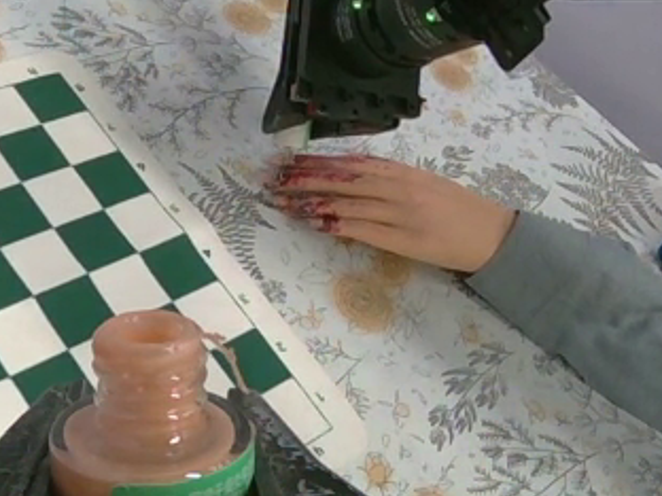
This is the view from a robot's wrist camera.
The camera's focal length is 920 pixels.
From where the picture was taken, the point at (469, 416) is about 57.7 cm away.
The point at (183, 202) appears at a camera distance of 57.6 cm.
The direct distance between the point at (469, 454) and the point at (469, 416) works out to 2.7 cm.
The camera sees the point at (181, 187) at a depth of 58.5 cm.
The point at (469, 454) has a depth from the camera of 55.8 cm.
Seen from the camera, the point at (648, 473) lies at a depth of 61.6 cm.
